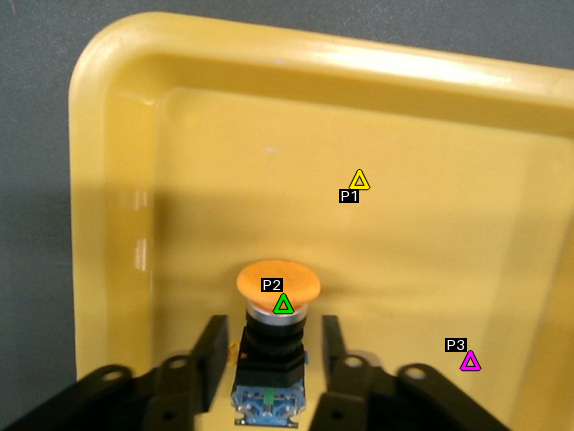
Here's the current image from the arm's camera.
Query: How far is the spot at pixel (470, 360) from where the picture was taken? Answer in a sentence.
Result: I'd say 8 inches.
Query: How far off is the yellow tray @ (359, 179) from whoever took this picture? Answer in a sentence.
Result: Its depth is about 7 inches.
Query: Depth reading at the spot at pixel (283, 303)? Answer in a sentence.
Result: It's 6 inches away.
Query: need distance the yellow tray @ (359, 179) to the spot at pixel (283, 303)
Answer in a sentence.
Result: They're about 3 inches apart.
